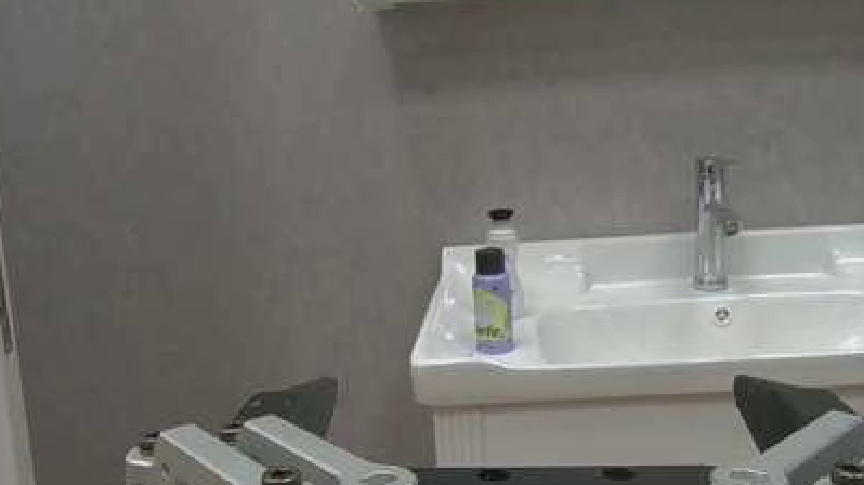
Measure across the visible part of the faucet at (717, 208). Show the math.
Physical size ≈ 19.4 cm
Edge pixels: (716, 291), (718, 159)
Apparent size = √((718 - 716)² + (291 - 159)²) = 132 px
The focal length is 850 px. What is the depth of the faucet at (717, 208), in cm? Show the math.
Distance = focal length × physical size / apparent size = 850 × 19.4 / 132 = 124.9 cm
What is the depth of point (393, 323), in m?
1.325
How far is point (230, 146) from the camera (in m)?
1.284
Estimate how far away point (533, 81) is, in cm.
126.2
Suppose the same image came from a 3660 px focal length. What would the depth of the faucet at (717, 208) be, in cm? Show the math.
Distance = focal length × physical size / apparent size = 3660 × 19.4 / 132 = 537.9 cm
